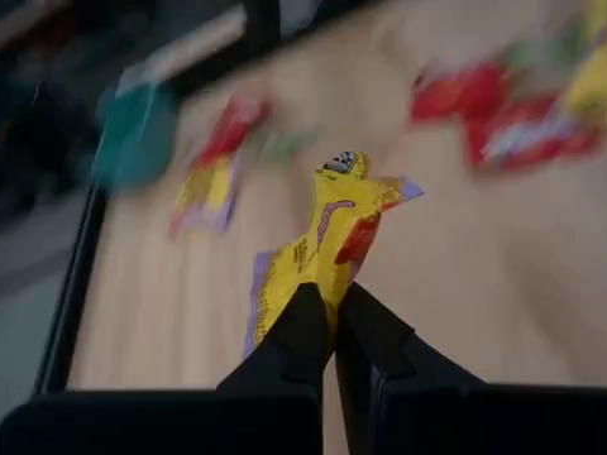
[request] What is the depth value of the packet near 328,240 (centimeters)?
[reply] 10.3 cm
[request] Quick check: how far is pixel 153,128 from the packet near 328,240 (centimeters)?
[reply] 44.2 cm
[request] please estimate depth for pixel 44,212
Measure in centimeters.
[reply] 234.4 cm
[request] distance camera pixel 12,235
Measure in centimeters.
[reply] 235.7 cm
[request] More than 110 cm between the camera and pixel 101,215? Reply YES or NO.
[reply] NO
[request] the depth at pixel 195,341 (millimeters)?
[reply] 334 mm
